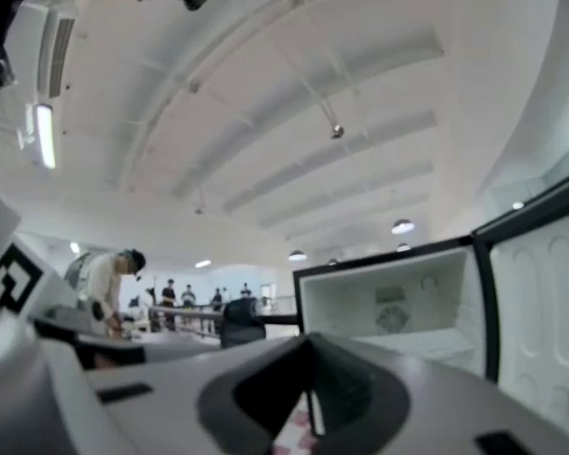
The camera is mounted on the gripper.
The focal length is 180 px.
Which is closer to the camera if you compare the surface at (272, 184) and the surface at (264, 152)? The surface at (264, 152)
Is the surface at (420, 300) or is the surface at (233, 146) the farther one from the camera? The surface at (233, 146)
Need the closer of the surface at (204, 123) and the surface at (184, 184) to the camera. The surface at (204, 123)
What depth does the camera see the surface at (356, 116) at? Roughly 243 centimetres
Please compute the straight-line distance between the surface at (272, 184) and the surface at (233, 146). Roughly 122 centimetres
